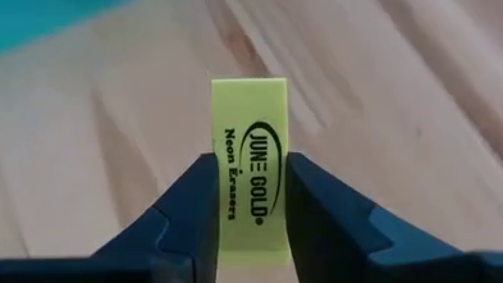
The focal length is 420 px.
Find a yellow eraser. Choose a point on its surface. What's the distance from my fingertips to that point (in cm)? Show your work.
Where the fingertips would meet: at (256, 171), depth ≈ 10.9 cm
Yellow eraser: at (250, 100), depth ≈ 10.3 cm
Forward = object depth - fingertip depth = 10.3 - 10.9 = -0.6 cm
Right of the fingertips ≈ -0.2 cm
Down from the fingertips ≈ -1.9 cm
Straight-line distance = √(forward² + right² + down²) = √((-0.6)² + (-0.2)² + (-1.9)²) = 2.0 cm
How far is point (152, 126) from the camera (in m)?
0.256
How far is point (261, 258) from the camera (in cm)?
9.9
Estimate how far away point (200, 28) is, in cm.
27.7
